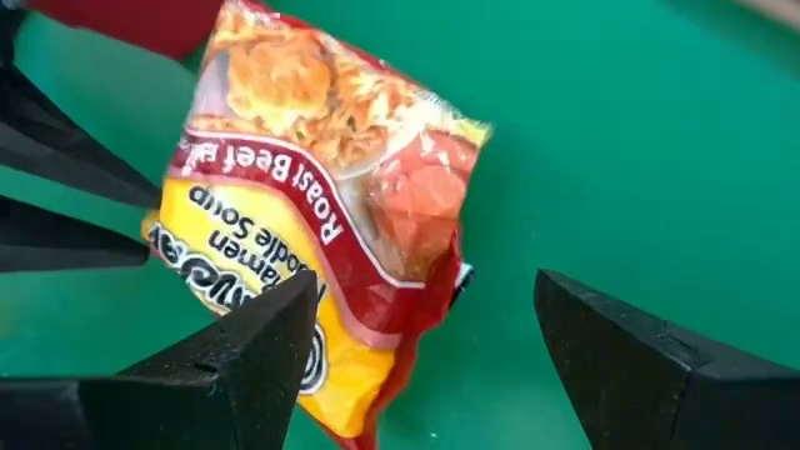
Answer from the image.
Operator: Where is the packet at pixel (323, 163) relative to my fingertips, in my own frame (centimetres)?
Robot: About 3.4 centimetres left, 2.9 centimetres up and 2.8 centimetres forward.
